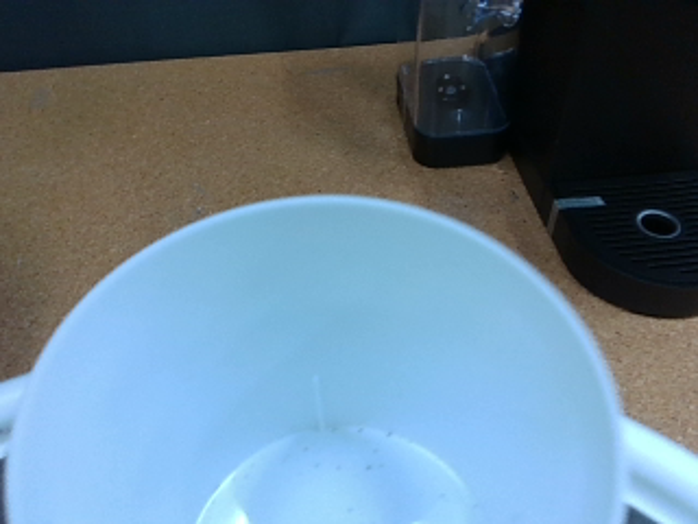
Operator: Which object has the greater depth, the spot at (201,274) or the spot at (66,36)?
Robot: The spot at (66,36).
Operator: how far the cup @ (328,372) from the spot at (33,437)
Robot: 2.4 in.
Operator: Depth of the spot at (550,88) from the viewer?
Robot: 17.5 in.
